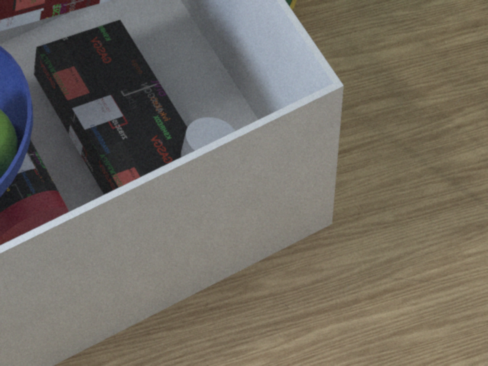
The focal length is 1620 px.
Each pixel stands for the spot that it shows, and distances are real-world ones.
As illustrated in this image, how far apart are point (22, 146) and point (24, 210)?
8.4 centimetres

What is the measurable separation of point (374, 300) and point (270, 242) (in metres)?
0.097

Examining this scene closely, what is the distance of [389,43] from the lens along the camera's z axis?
1433mm

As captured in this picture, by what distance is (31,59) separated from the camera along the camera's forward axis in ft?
4.677

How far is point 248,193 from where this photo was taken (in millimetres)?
1220

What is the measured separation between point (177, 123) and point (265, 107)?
7.5 centimetres

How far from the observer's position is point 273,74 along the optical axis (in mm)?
1288

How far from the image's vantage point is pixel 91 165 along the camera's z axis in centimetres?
134.6

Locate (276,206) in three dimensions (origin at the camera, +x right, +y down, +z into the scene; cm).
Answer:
(2.5, 1.8, 126.5)

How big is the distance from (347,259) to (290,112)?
224 millimetres

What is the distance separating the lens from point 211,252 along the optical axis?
1272mm

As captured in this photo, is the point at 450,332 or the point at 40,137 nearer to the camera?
the point at 450,332

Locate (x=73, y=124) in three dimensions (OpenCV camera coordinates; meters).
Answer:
(-0.142, -0.049, 1.351)

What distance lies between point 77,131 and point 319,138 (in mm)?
241

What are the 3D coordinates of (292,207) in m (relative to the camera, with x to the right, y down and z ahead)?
(0.038, 0.020, 1.283)

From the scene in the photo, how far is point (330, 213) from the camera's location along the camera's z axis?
133.2cm

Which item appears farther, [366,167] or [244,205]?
[366,167]

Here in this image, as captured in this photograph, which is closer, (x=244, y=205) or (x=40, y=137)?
(x=244, y=205)

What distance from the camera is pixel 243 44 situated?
1.329 metres

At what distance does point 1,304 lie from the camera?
116.0 centimetres

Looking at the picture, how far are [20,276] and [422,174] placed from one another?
0.391 metres
